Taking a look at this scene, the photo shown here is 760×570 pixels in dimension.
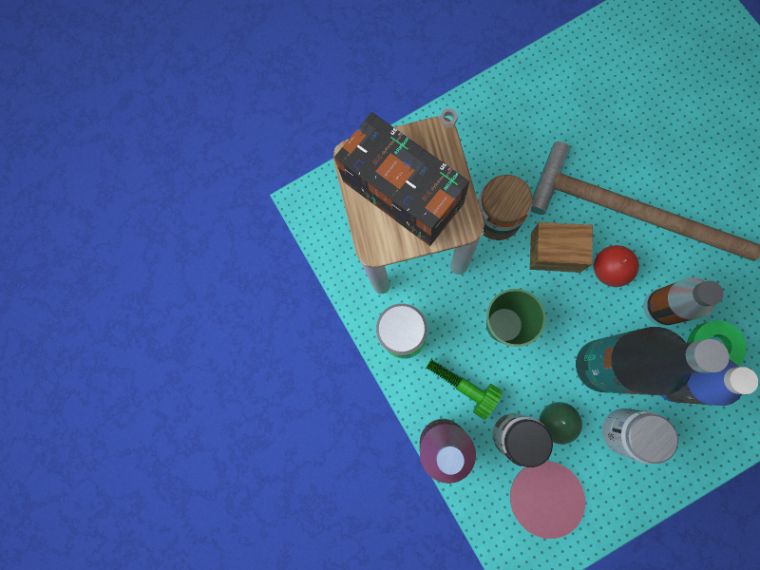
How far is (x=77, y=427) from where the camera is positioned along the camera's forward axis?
1592 mm

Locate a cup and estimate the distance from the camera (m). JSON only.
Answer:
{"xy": [515, 317], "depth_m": 0.810}

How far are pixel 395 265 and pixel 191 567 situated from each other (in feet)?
3.844

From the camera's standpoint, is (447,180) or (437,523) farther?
(437,523)

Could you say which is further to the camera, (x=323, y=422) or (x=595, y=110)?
(x=323, y=422)

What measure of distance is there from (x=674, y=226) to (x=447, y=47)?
115.2 centimetres

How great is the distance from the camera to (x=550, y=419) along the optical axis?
2.422 feet

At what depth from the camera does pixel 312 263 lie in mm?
850

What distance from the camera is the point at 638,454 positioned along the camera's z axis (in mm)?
676

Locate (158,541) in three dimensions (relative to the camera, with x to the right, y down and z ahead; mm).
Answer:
(-613, 708, 1522)

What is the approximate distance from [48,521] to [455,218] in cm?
156.0

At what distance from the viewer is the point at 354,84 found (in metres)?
1.722

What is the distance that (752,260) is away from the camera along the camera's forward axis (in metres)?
0.795

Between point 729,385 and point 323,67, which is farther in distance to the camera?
point 323,67

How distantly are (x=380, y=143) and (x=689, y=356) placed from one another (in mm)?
363

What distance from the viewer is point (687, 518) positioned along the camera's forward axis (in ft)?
4.726

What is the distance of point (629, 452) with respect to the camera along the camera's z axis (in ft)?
2.278

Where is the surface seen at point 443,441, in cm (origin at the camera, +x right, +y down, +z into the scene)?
(7.4, 18.2, 64.3)
